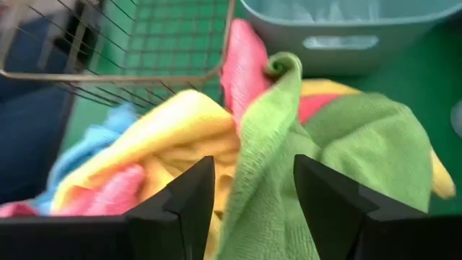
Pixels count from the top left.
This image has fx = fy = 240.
How far left/right must the TCP travel to sit in line with the green towel at (x=363, y=136)?
4.1 inches right
Tell me the along-axis distance from the gripper's tips to the pink towel at (x=244, y=81).
around 3.3 inches
sideways move needed to align with the blue towel at (x=102, y=134)?
5.6 inches left
Based on the wrist camera, what up or down move of the end effector aligns it with the pink towel at (x=244, y=81)?
1.1 inches up
Ignoring left-right and up-down, how far ahead of the fingers along the approach axis is the blue towel at (x=102, y=134)?
around 4.9 inches
